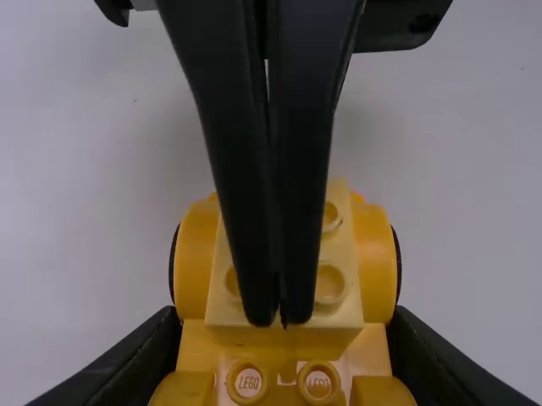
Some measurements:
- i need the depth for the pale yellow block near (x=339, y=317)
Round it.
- about 7 centimeters
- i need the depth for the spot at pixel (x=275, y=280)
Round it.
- about 6 centimeters
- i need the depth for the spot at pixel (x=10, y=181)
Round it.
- about 13 centimeters
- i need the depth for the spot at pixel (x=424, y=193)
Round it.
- about 13 centimeters
